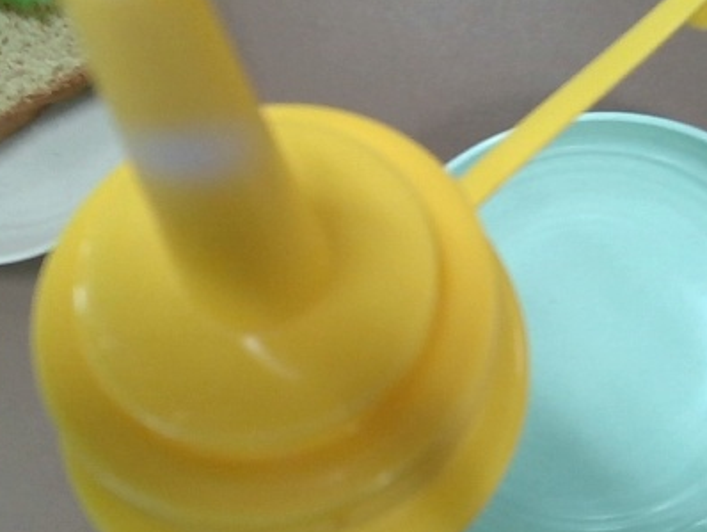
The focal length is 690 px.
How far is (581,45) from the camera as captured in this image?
10.94 inches

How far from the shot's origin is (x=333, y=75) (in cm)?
29.9

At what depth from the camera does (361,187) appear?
8.3 centimetres

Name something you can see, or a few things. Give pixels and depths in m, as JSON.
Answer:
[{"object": "yellow squeeze bottle", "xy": [278, 381], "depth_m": 0.073}]

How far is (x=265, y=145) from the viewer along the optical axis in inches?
2.49

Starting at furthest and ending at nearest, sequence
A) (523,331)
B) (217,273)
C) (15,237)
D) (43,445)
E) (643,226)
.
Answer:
(43,445) > (15,237) > (643,226) > (523,331) > (217,273)

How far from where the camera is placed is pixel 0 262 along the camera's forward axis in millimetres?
310

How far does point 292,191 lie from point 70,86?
269mm

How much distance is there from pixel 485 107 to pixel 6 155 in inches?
8.65

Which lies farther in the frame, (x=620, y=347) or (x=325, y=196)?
(x=620, y=347)

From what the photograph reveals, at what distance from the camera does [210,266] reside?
0.222 feet

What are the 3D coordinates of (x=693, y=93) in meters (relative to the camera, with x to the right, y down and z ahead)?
(0.139, -0.071, 0.272)

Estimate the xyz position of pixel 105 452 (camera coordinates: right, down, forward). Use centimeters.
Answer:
(-2.7, 2.0, 7.6)

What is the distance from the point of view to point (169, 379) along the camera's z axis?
73mm

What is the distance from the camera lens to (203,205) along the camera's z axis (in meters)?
0.062

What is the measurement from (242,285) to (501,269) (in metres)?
0.047

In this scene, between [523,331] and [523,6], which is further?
[523,6]

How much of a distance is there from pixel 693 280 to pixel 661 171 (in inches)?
1.90
